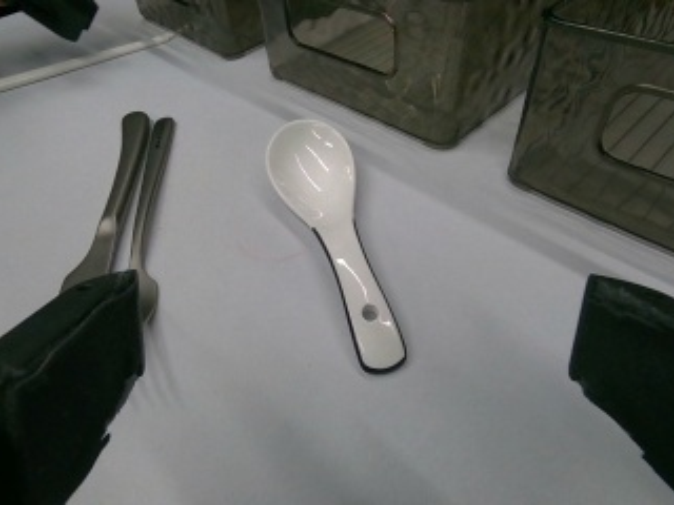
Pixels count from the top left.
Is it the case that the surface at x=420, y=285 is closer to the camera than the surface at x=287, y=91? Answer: Yes
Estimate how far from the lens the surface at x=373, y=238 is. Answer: 20.7 cm
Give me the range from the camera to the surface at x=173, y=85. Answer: 32.1 cm
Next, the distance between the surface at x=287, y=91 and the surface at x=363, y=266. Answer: 16.2 cm
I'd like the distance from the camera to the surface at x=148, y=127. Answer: 28.1 cm
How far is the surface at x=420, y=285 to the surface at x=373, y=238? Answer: 3.2 cm
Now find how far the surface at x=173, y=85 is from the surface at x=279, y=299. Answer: 21.4 cm
